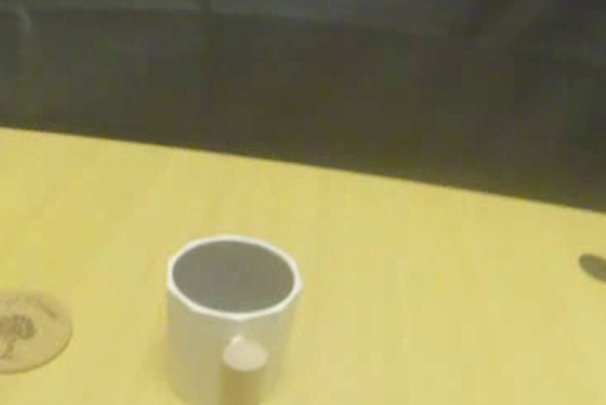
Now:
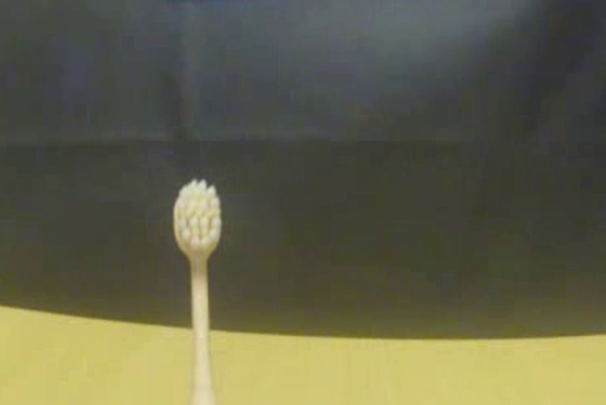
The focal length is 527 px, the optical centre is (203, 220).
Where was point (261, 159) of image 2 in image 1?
[269, 31]
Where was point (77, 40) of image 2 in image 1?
out of view
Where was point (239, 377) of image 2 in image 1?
[243, 191]
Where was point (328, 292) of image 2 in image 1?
[308, 142]
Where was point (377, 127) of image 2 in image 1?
[358, 19]
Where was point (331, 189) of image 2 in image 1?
[318, 62]
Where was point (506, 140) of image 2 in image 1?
[457, 40]
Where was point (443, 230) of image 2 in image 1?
[401, 102]
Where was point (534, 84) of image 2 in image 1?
[484, 2]
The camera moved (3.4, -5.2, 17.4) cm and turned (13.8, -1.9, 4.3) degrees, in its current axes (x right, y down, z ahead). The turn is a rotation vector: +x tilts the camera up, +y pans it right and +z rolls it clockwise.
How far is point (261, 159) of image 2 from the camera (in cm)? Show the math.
Same point in image 1: (269, 31)
Lens distortion: too large to triangulate
Depth by eye ≈ 55.6 cm
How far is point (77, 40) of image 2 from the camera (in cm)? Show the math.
Same point in image 1: out of view, so can't triangulate
Depth by eye ≈ 58.3 cm
